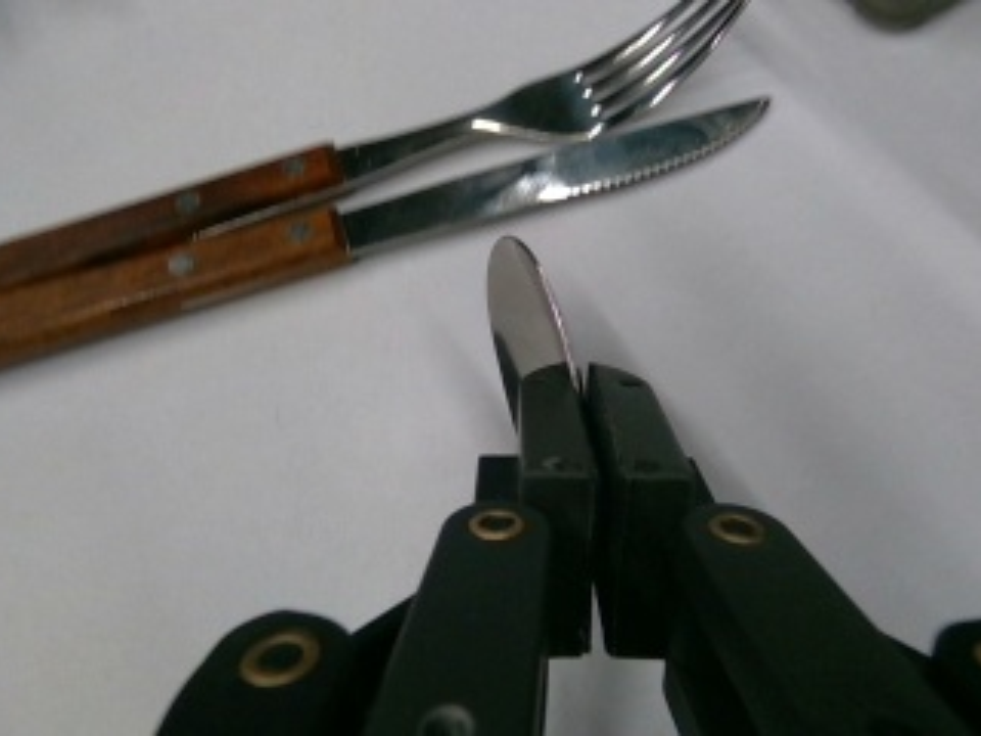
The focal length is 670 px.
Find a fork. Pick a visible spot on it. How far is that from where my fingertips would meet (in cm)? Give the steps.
Where the fingertips would meet: at (564, 407), depth ≈ 11.2 cm
Fork: at (580, 99), depth ≈ 16.7 cm
Forward = object depth − fingertip depth = 16.7 − 11.2 = 5.5 cm
Right of the fingertips ≈ 0.9 cm
Down from the fingertips ≈ -7.4 cm
Straight-line distance = √(forward² + right² + down²) = √(5.5² + 0.9² + (-7.4)²) = 9.3 cm
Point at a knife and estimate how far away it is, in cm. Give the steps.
Location: (32, 320)
Opposite edges: (336, 209), (351, 262)
Span in the image = √((351 − 336)² + (262 − 209)²) = 55 px
Actual span ≈ 1.2 cm
Depth = focal length × actual span / span in the image = 670 × 1.2 / 55 = 14.6 cm
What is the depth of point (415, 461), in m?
0.134
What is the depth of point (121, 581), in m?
0.130
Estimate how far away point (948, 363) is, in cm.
13.1
